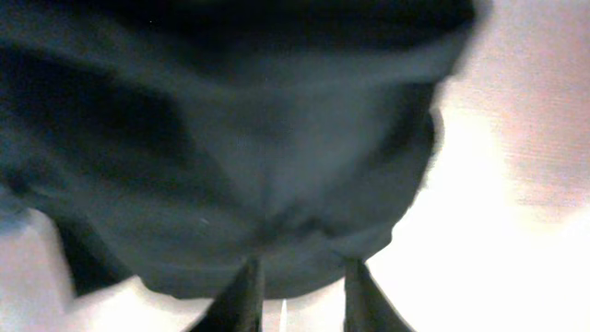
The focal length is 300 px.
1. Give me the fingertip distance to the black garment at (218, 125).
3.3 in
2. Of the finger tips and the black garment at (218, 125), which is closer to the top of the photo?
the black garment at (218, 125)
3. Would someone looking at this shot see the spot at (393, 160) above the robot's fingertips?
yes
